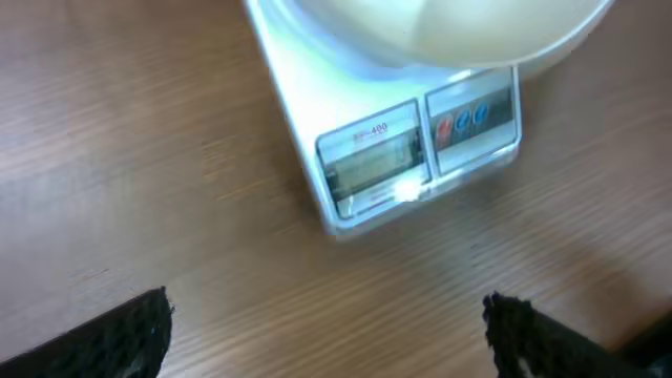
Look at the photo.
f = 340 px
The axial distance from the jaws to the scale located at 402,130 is 13 centimeters.
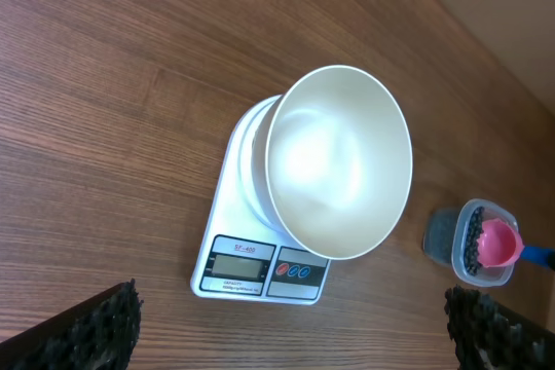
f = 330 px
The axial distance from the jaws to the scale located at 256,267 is 20 centimeters.
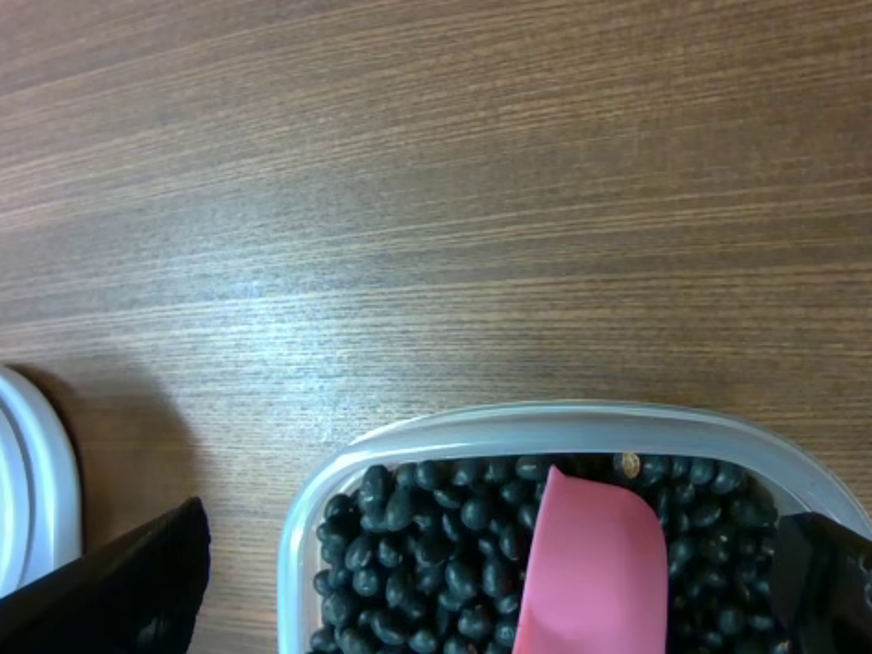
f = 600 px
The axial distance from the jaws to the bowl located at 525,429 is 6 centimeters.
